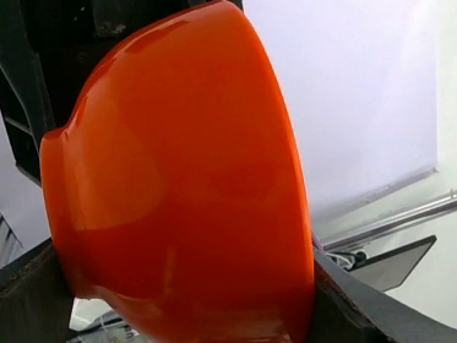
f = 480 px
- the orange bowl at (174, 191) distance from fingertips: 4.7 cm
